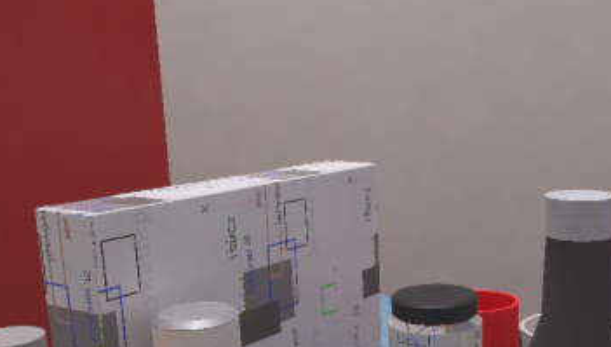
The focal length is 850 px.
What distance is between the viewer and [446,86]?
2776 mm

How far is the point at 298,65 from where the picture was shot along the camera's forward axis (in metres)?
2.756

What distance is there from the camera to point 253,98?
276.5 cm

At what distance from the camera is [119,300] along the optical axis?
556mm

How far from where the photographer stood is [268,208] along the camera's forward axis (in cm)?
65.6

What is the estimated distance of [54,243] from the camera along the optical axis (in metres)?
0.564

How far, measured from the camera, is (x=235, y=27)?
2738mm

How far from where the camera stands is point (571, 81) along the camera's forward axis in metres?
2.785

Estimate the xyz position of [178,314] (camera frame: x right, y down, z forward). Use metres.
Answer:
(-0.078, 0.089, 0.553)

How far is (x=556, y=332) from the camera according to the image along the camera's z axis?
0.347m
